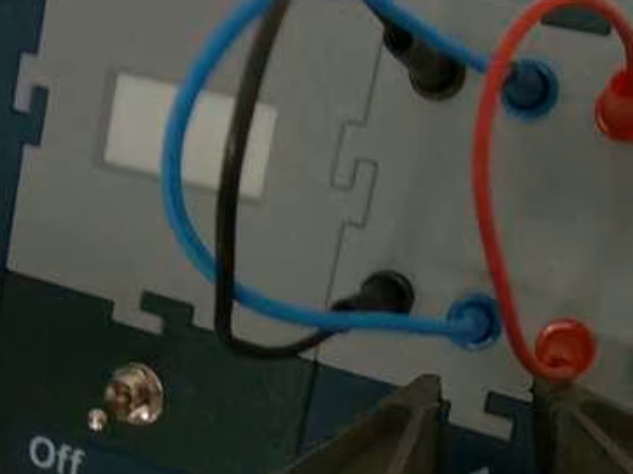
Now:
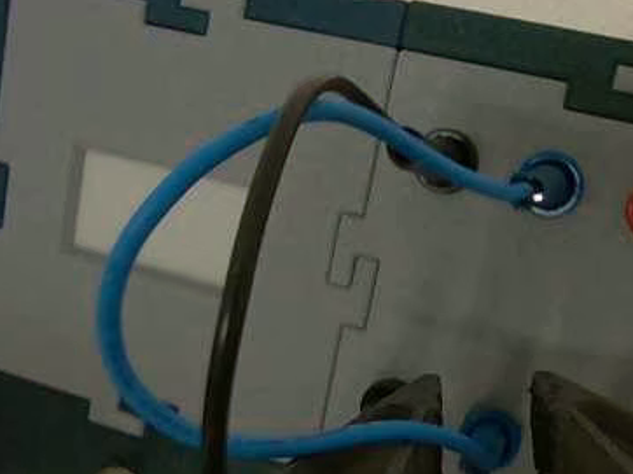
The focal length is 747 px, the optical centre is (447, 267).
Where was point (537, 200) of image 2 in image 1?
[517, 104]
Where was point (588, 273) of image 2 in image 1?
[562, 168]
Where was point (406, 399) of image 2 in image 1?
on the gripper
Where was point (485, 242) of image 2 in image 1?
[471, 143]
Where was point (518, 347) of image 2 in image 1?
[500, 237]
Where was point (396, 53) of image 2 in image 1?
out of view
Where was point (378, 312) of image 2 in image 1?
[376, 210]
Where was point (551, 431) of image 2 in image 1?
on the gripper
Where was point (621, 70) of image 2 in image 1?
out of view
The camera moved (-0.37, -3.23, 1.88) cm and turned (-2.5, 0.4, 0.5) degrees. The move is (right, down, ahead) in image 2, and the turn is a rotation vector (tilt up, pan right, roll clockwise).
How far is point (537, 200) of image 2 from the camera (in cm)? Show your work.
Same point in image 1: (517, 104)
Lens distortion: small
With the camera's turn undone = (517, 104) rotated by (2.5, -0.4, -0.5) degrees = (511, 69)
Shift in y = 69 - 200 = -131 px
Pixels from centre = 69 - 267 = -198 px
Depth = (focal length * move down - pixels from centre * move ahead) / shift = (747 * (-3.23) - (-198) * 1.88) / (-131) = (-2412.81 - (-372.24)) / (-131) = -2040.57 / (-131) = 15.6 cm
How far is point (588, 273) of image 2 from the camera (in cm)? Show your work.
Same point in image 1: (562, 168)
Lens distortion: small
With the camera's turn undone = (562, 168) rotated by (2.5, -0.4, -0.5) degrees = (556, 134)
Shift in y = 134 - 273 = -139 px
Pixels from centre = 134 - 267 = -133 px
Depth = (focal length * move down - pixels from centre * move ahead) / shift = (747 * (-3.23) - (-133) * 1.88) / (-139) = (-2412.81 - (-250.04)) / (-139) = -2162.77 / (-139) = 15.6 cm
